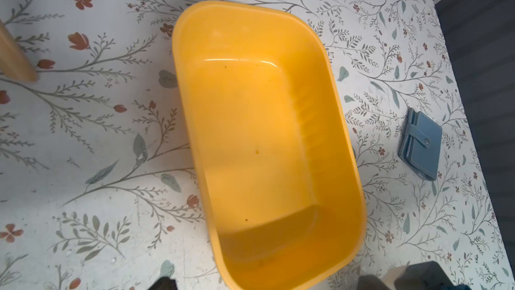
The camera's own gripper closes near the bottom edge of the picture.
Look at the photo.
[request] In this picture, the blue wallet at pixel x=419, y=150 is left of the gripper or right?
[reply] Right
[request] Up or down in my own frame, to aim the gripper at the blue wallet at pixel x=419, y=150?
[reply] Down
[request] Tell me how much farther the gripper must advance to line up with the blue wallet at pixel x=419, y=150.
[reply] 0.285 m
